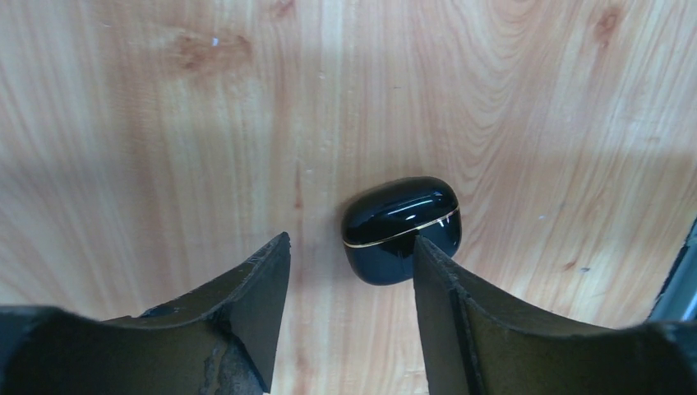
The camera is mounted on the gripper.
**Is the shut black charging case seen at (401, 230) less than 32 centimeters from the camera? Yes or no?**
yes

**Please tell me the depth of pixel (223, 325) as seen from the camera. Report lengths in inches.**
about 2.7 inches

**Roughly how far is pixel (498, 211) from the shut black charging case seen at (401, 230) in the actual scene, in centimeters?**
about 6.6 centimeters

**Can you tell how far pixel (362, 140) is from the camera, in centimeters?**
about 15.1 centimeters

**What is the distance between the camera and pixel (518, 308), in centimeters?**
about 8.1 centimeters

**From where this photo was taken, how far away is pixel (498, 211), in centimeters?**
about 18.5 centimeters

